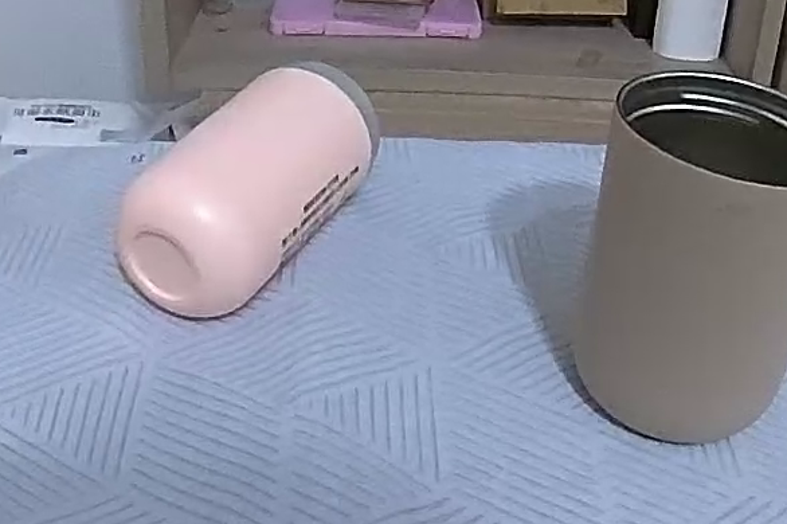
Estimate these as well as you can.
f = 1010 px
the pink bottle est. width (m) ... 0.06
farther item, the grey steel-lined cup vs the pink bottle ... pink bottle
